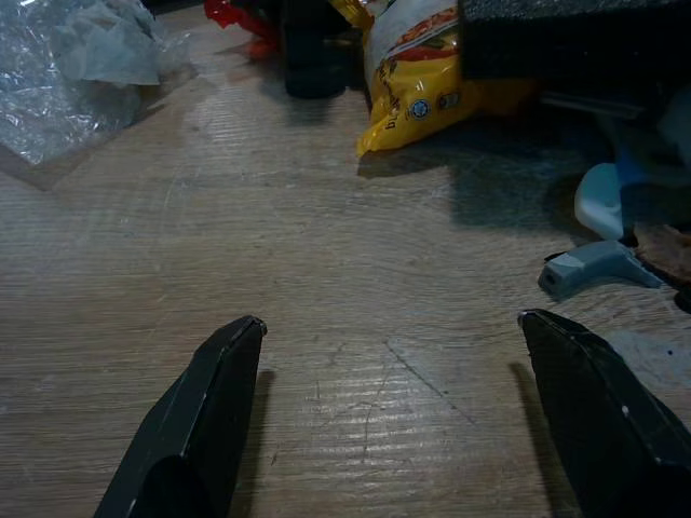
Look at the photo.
which of the spot at pixel (438, 104) and the spot at pixel (119, 444) does the camera see from farther away
Reply in plain English.
Answer: The spot at pixel (438, 104) sits farther back.
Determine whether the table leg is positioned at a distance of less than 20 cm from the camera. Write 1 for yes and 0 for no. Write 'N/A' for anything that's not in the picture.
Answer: N/A
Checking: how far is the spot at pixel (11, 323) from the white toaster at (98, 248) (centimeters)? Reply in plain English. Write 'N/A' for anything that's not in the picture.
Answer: N/A
is the spot at pixel (309, 54) more distant from the lens than the spot at pixel (475, 421)
Write 1 for yes and 0 for no.
Answer: 1
